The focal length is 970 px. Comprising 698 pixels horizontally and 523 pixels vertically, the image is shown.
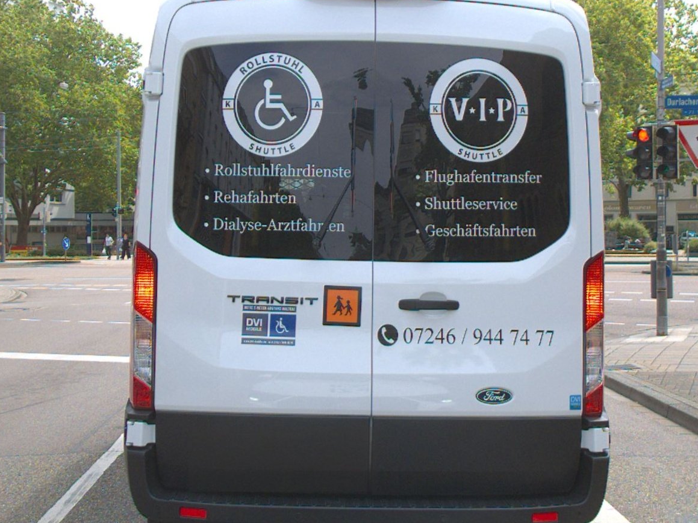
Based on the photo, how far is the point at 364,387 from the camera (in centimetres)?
374

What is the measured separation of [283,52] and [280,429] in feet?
4.57

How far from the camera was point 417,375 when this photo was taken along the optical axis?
12.3ft

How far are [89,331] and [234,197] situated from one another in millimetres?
13141

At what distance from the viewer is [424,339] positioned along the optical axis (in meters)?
3.76

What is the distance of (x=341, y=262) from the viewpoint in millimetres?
3794

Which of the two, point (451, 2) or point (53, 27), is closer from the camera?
point (451, 2)

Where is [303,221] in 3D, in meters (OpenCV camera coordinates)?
(-0.17, -0.15, 3.70)

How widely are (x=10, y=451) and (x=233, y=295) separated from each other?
400 cm

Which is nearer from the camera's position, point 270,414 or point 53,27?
point 270,414

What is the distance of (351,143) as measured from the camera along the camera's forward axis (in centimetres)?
382

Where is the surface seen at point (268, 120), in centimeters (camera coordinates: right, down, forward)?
(-31, -52, 377)

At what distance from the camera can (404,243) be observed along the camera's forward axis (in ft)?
12.5

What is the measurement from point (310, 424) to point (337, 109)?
117cm

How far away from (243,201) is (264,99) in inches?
15.6

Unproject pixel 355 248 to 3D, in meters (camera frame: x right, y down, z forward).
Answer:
(0.02, -0.05, 3.76)

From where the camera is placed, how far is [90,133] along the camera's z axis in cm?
7649

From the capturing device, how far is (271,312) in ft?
12.3

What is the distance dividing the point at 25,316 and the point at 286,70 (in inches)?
672

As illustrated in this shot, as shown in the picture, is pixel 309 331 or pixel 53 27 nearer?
pixel 309 331

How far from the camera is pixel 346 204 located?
3.80 metres
